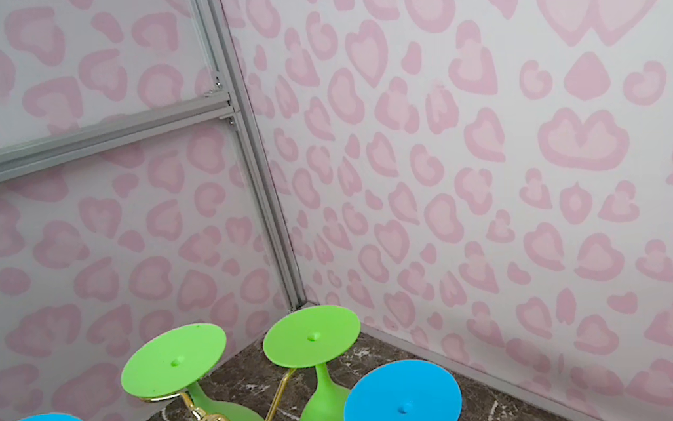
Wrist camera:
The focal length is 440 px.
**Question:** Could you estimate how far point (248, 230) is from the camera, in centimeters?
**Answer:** 93.4 cm

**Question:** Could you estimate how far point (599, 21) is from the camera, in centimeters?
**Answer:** 41.4 cm

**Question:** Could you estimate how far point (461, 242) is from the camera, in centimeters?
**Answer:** 63.2 cm

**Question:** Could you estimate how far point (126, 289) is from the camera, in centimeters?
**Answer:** 80.6 cm

